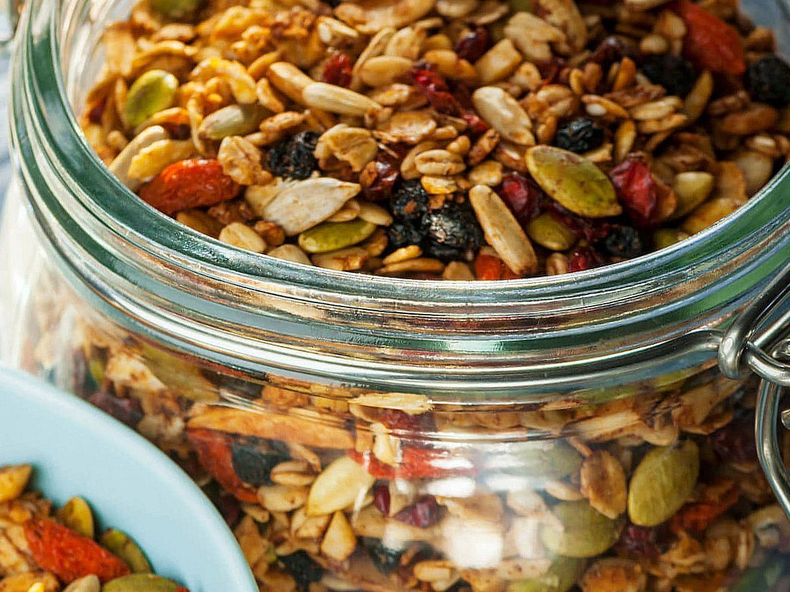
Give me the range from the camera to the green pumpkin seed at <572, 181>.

281 millimeters.

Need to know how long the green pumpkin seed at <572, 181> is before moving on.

13 millimeters.

